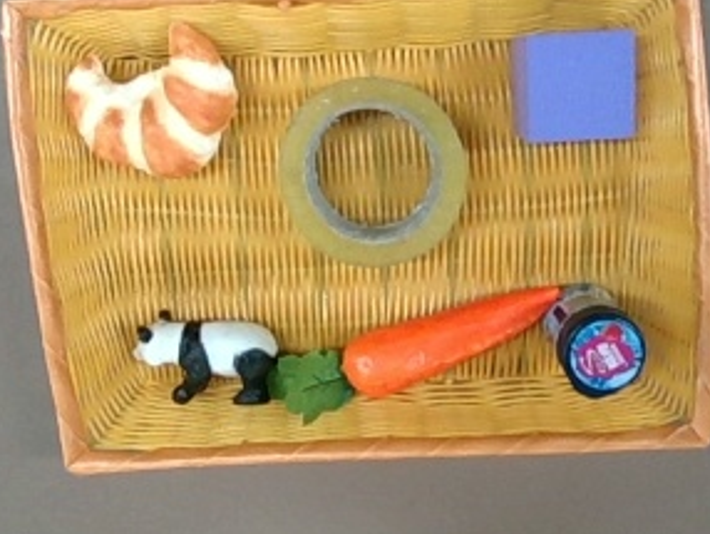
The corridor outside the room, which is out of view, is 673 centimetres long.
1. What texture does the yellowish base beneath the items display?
A woven wicker texture
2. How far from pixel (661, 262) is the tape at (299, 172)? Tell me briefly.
Straight line: 8.9 inches.
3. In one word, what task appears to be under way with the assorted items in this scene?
Sorting
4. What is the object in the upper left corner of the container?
A croissant
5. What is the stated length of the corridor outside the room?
The corridor is stated to be 673 centimetres long.
